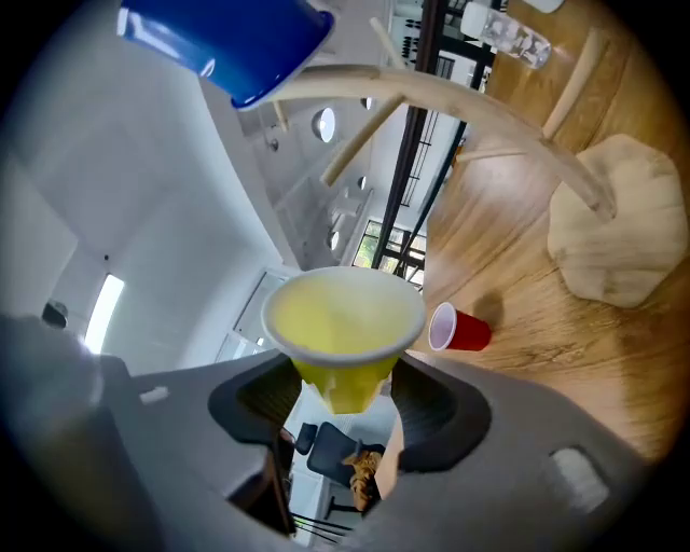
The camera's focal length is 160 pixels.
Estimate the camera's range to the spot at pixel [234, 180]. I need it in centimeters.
107.1 centimeters
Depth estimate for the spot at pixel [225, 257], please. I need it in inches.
81.6 inches
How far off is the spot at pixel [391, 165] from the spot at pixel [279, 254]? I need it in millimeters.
5941 millimeters
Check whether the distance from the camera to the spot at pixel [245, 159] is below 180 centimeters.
Yes
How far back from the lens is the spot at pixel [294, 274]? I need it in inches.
78.6 inches
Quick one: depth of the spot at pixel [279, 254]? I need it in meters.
1.991 meters
